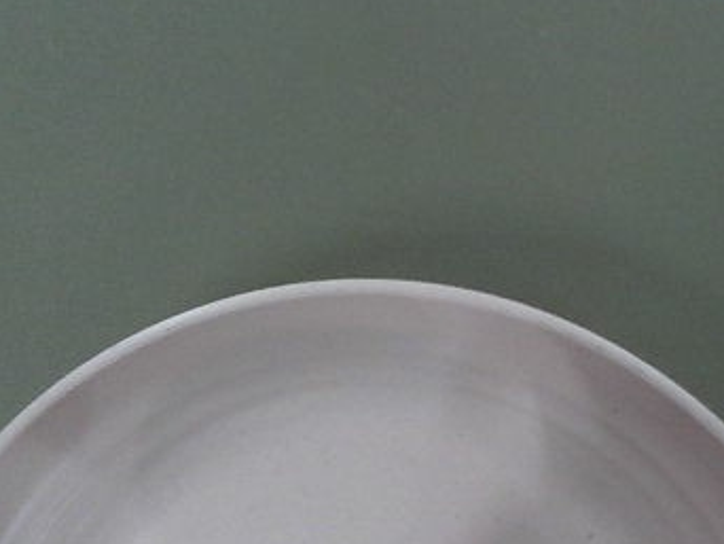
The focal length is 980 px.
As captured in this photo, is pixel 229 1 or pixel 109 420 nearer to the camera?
pixel 109 420

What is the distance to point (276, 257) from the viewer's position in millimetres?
224

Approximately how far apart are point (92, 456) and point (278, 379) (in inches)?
1.64

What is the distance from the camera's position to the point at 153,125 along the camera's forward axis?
0.751 feet

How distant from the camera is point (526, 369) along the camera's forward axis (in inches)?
7.83

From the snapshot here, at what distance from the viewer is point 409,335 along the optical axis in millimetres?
201

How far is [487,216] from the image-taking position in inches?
8.57

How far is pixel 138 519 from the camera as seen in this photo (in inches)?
8.55

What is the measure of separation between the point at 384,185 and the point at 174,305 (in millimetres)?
55

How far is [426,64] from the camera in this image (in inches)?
8.69

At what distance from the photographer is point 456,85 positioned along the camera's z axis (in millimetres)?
220

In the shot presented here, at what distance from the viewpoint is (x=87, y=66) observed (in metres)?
0.231

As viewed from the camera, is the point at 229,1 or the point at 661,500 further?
the point at 229,1

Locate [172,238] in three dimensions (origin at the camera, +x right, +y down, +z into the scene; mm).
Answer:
(-43, -8, 227)

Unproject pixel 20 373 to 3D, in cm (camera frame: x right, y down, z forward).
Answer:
(-7.8, 2.3, 23.1)

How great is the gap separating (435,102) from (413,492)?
0.086 m

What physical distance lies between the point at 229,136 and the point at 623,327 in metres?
0.098

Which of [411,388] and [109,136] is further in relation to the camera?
[109,136]

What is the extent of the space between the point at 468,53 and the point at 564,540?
0.109m

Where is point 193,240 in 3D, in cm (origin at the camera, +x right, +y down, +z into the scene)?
(-3.8, -0.7, 22.7)

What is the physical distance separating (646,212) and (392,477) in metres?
0.080
